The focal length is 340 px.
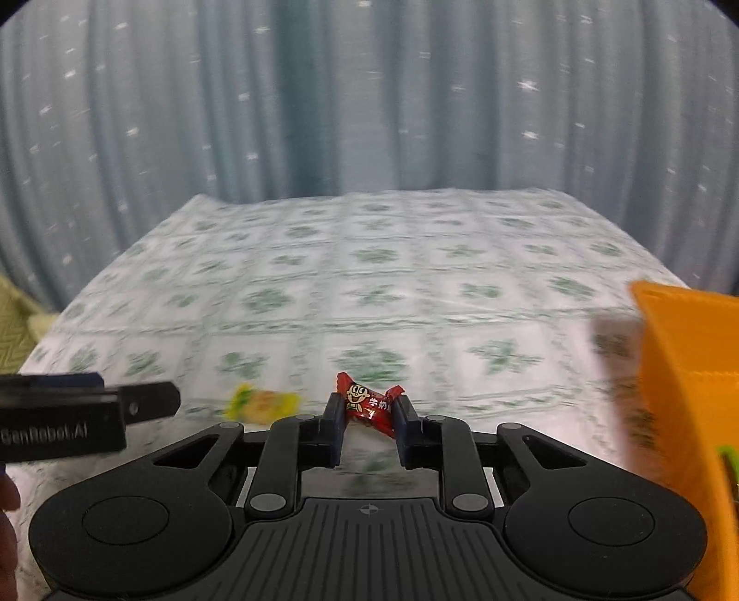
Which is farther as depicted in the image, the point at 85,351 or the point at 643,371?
the point at 85,351

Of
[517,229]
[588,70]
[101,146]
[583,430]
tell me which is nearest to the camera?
[583,430]

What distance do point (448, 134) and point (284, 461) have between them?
0.685 metres

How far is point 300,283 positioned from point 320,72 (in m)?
0.492

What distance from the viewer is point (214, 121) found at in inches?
22.06

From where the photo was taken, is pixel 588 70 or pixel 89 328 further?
pixel 588 70

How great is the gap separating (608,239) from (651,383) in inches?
11.64

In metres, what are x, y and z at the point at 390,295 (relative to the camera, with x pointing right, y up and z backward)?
(0.020, 0.022, -0.315)

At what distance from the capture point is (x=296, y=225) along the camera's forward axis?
48.5 centimetres

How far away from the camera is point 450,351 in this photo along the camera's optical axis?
0.251 metres

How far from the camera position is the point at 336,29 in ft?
1.417

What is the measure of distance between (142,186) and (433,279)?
70.6 centimetres

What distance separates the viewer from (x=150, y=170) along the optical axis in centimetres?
60.7

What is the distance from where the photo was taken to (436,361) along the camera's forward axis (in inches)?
9.62

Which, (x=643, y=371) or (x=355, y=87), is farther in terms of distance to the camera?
(x=355, y=87)

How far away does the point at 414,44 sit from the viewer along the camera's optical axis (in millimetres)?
458

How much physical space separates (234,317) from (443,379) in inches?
7.75

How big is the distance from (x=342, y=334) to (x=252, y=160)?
526mm

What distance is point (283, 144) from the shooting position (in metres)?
0.625

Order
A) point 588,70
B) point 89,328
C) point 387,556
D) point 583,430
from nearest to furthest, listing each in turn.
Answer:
1. point 387,556
2. point 583,430
3. point 89,328
4. point 588,70

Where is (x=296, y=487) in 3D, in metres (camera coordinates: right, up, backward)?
(-0.015, -0.034, -0.063)

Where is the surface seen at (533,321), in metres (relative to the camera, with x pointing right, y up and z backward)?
(0.139, -0.001, -0.269)

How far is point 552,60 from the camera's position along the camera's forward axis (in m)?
0.439
